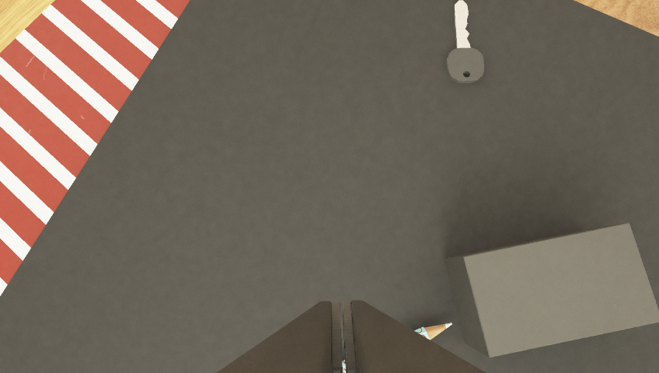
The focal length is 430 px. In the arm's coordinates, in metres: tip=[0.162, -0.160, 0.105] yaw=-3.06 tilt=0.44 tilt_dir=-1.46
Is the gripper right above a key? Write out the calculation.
Key: at (463, 51)
Where the gripper would land: (341, 290)
Offset right in the image ~ 0.076 m
Offset up in the image ~ 0.137 m
Image right, in the arm's axes = (cos(yaw), sin(yaw)) = (cos(-3.06), sin(-3.06)) = (-0.997, -0.082)
Image up, in the arm's axes = (-sin(yaw), cos(yaw)) = (0.082, -0.997)
Move = offset right * image right + offset up * image up = 0.076 * (-0.997, -0.082) + 0.137 * (0.082, -0.997) = (-0.065, -0.143) m
Target = tip + move = (0.162, -0.160) + (-0.065, -0.143) = (0.097, -0.303) m
Distance to move = sqrt((-0.065)**2 + (-0.143)**2) = 0.157 m
Lined up (within 0.02 m)? 0.157 >= 0.02, so no
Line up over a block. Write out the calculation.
Block: at (551, 290)
Where the gripper would land: (341, 290)
Offset right in the image ~ 0.094 m
Offset up in the image ~ 0.000 m
Image right, in the arm's axes = (cos(yaw), sin(yaw)) = (cos(-3.06), sin(-3.06)) = (-0.997, -0.082)
Image up, in the arm's axes = (-sin(yaw), cos(yaw)) = (0.082, -0.997)
Move = offset right * image right + offset up * image up = 0.094 * (-0.997, -0.082) + 0.000 * (0.082, -0.997) = (-0.094, -0.008) m
Target = tip + move = (0.162, -0.160) + (-0.094, -0.008) = (0.068, -0.168) m
Distance to move = sqrt((-0.094)**2 + (-0.008)**2) = 0.094 m
Lined up already (within 0.02 m)? 0.094 >= 0.02, so no
